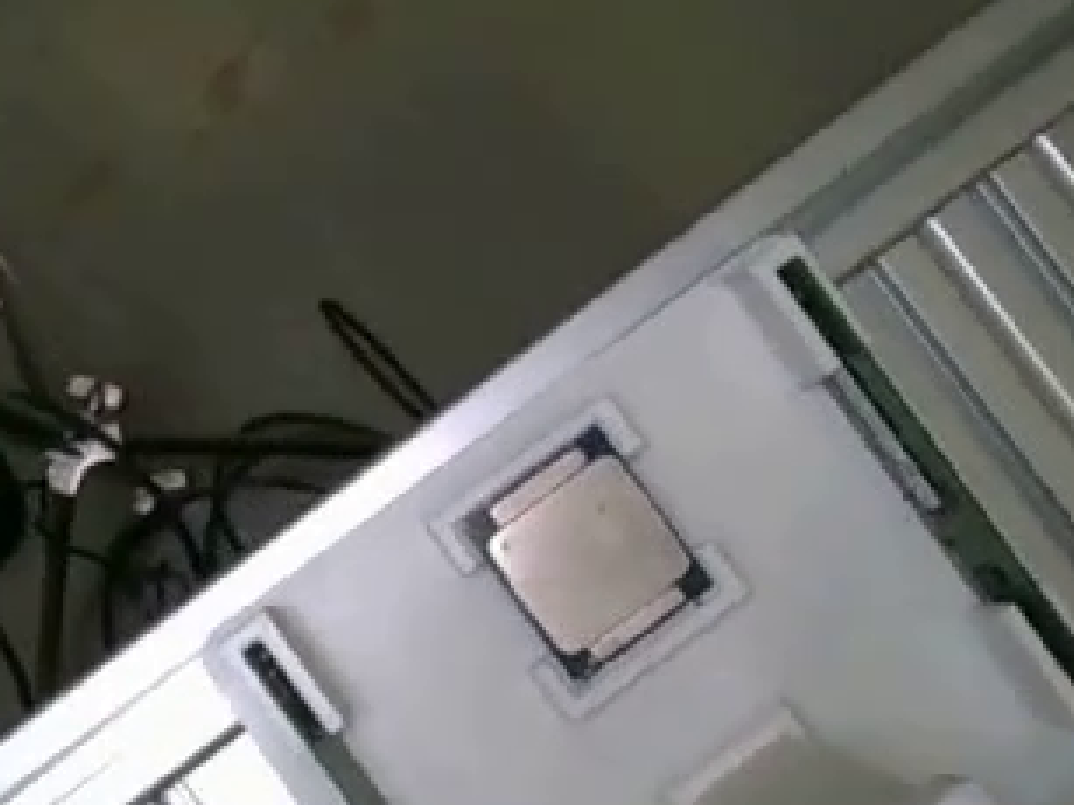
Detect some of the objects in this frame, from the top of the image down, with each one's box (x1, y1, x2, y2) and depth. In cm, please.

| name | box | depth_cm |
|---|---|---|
| white plastic block | [728, 234, 840, 385] | 35.1 |
| black cable | [318, 298, 437, 420] | 122.3 |
| white plastic block | [434, 399, 644, 574] | 35.7 |
| black cable | [129, 427, 392, 462] | 118.5 |
| black cable | [35, 490, 77, 690] | 94.7 |
| white plastic block | [532, 546, 749, 721] | 35.6 |

